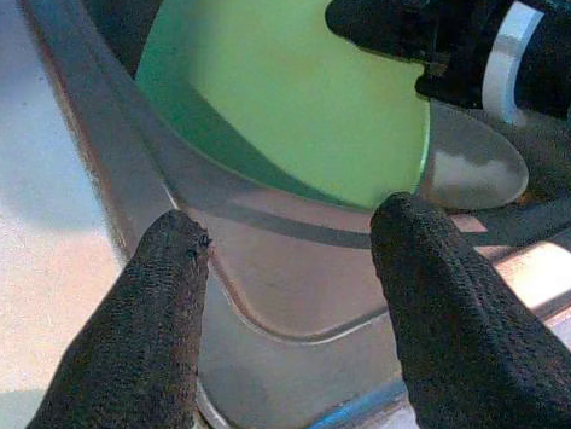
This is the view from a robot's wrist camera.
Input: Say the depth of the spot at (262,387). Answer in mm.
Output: The spot at (262,387) sits about 116 mm away.
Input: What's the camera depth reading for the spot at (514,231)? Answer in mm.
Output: Roughly 163 mm from the viewpoint.
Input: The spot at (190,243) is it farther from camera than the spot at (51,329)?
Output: no
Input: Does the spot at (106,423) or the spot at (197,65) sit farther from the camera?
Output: That's the spot at (197,65).
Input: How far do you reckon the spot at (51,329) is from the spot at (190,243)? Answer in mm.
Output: ~58 mm
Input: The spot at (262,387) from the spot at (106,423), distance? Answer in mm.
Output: It comes to 65 mm.
